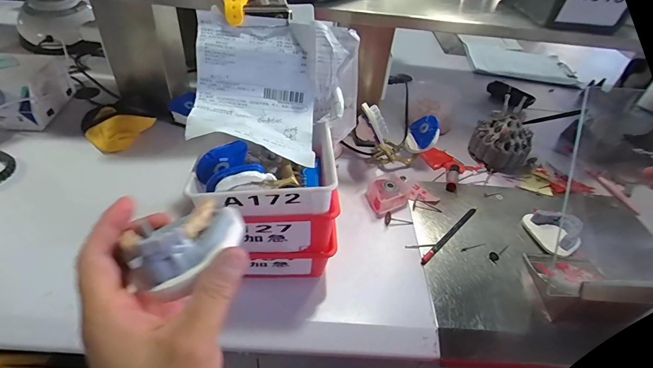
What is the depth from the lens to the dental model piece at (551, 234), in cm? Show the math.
Edge pixels: (521, 222), (583, 223)
Actual size across the line of sight ≈ 9.3 cm
Apparent size = √((583 − 521)² + (223 − 222)²) = 62 px
Focal length ≈ 350 px
Distance from the camera = focal length × actual size / apparent size = 350 × 9.3 / 62 = 52.5 cm
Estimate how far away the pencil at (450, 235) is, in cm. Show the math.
Edge pixels: (474, 208), (421, 263)
Actual size across the line of sight ≈ 11.7 cm
Apparent size = √((474 − 421)² + (263 − 208)²) = 76 px
Distance from the camera = focal length × actual size / apparent size = 350 × 11.7 / 76 = 53.9 cm
